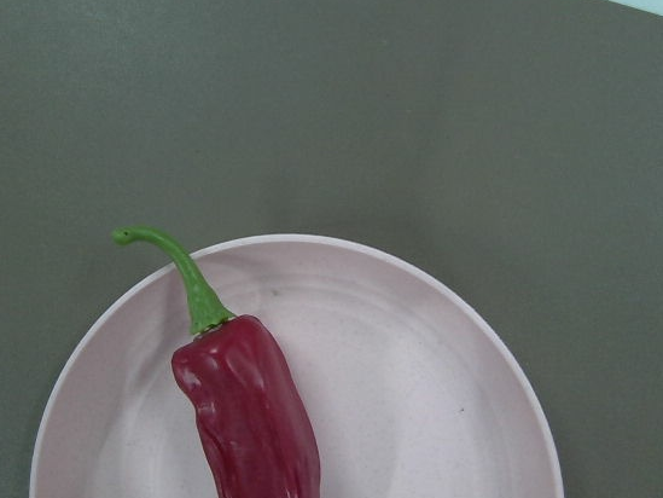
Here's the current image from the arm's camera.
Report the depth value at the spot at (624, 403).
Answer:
8.8 inches
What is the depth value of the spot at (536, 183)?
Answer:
9.3 inches
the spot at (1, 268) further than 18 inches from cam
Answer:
no
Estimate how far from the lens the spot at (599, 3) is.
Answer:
9.5 inches
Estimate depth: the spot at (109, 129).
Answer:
10.2 inches
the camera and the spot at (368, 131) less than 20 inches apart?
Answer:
yes
